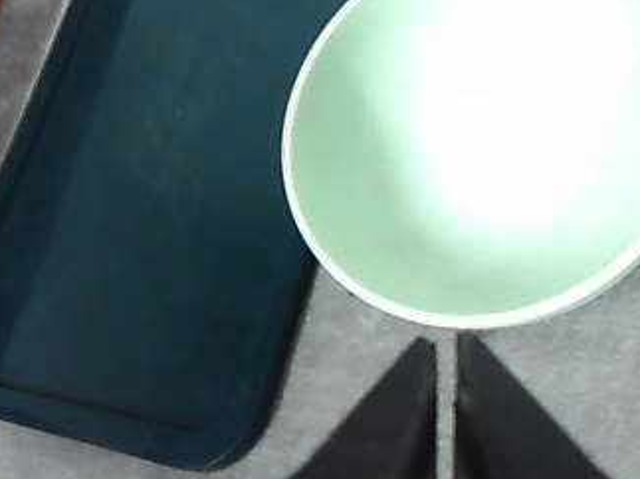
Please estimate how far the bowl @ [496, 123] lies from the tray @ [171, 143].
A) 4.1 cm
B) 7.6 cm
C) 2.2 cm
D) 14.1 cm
D) 14.1 cm

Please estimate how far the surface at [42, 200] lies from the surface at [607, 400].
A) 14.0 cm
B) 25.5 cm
B) 25.5 cm

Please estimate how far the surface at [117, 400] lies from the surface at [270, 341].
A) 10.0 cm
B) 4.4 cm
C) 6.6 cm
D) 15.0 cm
C) 6.6 cm

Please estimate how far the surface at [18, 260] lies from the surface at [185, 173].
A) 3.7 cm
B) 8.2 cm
B) 8.2 cm

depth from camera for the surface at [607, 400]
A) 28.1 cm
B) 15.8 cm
A) 28.1 cm

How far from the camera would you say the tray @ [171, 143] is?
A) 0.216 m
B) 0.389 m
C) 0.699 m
B) 0.389 m

